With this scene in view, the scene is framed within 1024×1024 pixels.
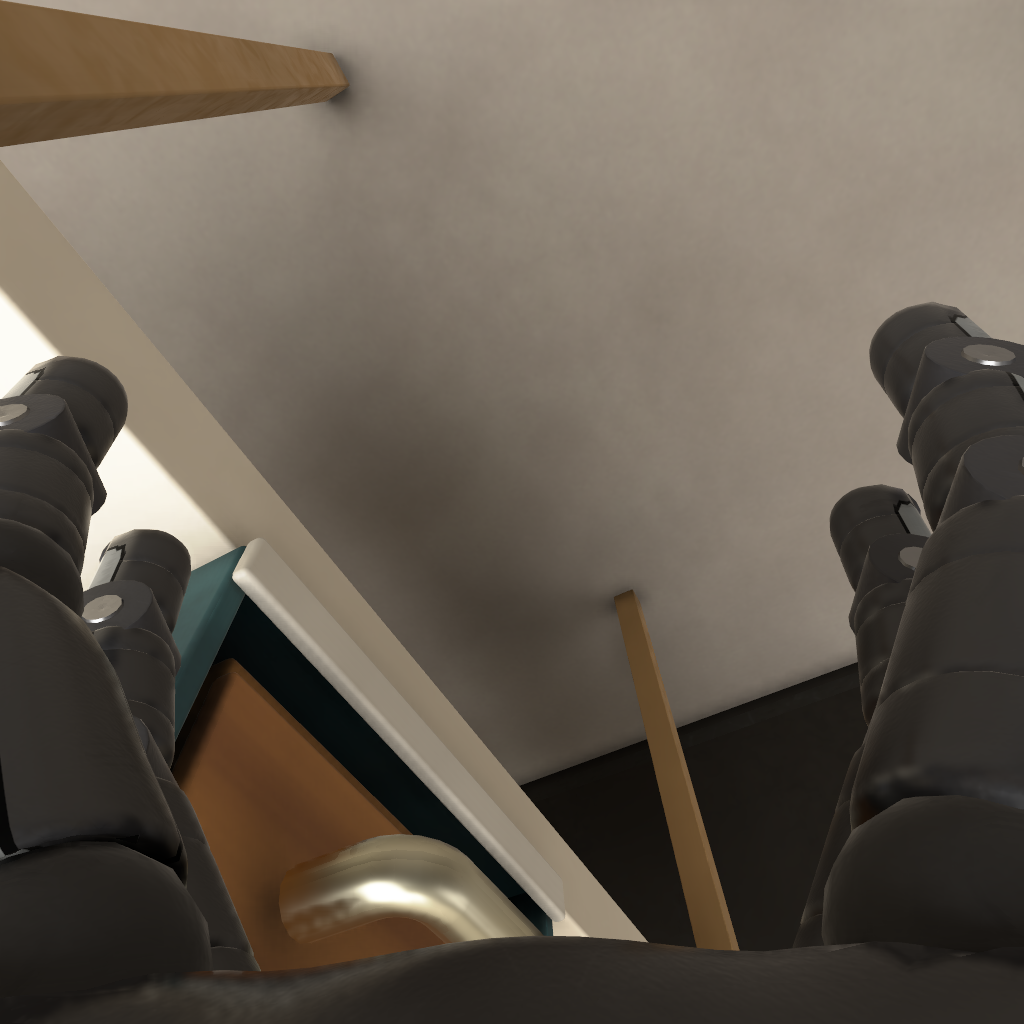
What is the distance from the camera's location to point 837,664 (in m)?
1.312

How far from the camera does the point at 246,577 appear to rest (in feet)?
0.625

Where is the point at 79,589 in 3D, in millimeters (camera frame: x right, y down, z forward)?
(-50, 9, 82)

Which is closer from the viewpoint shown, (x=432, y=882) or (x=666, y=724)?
(x=432, y=882)

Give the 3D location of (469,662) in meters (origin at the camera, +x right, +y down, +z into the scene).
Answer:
(-0.078, 0.274, 1.285)

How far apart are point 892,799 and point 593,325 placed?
3.149 ft

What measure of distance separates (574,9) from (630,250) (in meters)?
0.269

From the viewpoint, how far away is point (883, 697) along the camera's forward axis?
0.060 m

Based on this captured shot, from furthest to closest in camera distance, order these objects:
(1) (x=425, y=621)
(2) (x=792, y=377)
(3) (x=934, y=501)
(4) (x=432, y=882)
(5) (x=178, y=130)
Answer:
(1) (x=425, y=621) > (2) (x=792, y=377) > (5) (x=178, y=130) > (4) (x=432, y=882) > (3) (x=934, y=501)

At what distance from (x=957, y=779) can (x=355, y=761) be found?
229 mm

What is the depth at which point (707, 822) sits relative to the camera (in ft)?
3.969

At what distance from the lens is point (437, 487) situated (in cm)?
109.2

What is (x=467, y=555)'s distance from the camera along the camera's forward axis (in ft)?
3.807

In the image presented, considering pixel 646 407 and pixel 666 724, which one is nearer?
pixel 666 724

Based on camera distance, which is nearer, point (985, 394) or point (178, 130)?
point (985, 394)

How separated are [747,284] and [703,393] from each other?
159 mm

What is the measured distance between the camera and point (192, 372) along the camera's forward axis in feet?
3.232

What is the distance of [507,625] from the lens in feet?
4.073

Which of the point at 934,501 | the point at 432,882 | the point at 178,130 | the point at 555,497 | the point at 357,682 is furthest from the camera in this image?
the point at 555,497

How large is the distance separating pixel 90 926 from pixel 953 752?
0.055 metres

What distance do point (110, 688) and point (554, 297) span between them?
93.6 cm

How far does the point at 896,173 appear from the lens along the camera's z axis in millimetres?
875

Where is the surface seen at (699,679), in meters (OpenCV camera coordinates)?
(0.352, 0.314, 1.323)
